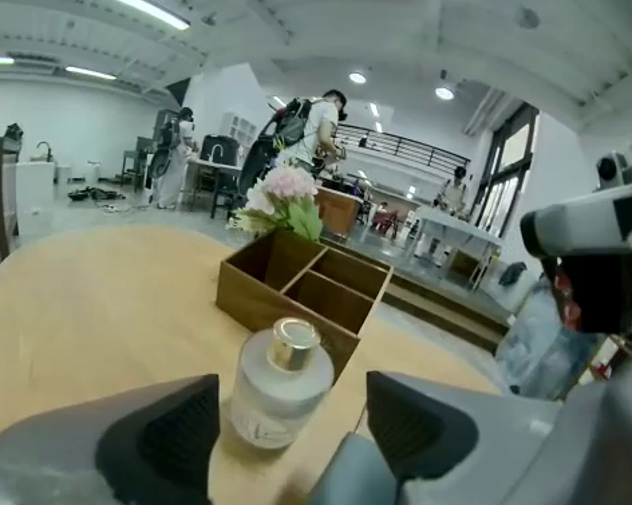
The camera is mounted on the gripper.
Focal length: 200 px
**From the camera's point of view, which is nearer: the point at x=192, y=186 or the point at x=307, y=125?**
I'd say the point at x=307, y=125.

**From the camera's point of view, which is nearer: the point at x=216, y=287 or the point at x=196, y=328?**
I'd say the point at x=196, y=328.

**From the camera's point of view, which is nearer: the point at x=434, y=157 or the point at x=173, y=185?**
I'd say the point at x=173, y=185.

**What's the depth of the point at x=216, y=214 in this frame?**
Looks like 2.83 meters.

